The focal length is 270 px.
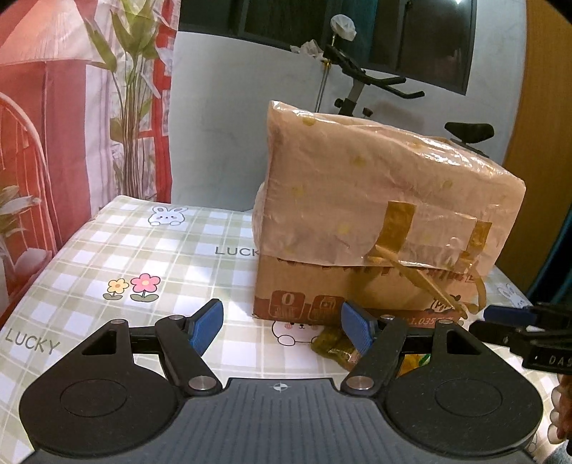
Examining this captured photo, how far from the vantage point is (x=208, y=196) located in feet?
4.304

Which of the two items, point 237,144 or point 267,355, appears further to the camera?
point 237,144

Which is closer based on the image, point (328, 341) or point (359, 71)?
point (328, 341)

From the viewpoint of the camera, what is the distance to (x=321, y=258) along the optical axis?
0.245 meters

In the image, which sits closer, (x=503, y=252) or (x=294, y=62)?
(x=503, y=252)

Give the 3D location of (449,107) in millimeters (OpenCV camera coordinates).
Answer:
(880, -707, 1071)

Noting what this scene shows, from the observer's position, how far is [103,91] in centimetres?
38.6

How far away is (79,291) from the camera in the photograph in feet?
0.900

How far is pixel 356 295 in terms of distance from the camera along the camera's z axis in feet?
0.903

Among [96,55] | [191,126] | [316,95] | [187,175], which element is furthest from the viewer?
[316,95]

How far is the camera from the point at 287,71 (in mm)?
1295

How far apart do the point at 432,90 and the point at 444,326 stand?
5.001 feet

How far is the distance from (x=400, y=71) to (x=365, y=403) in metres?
1.776

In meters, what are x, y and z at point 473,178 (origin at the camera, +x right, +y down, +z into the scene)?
(0.174, -0.057, 0.193)

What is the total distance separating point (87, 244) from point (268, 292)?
320mm

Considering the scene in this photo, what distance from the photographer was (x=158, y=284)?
319mm

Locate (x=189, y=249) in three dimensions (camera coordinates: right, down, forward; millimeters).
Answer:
(-142, 12, 394)

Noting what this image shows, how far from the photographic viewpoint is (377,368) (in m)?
0.065

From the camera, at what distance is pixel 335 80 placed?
4.917 feet

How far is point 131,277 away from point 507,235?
482mm

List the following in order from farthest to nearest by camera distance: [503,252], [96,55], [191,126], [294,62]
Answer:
[294,62], [191,126], [503,252], [96,55]

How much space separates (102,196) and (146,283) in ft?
1.051

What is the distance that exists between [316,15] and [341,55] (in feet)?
2.120
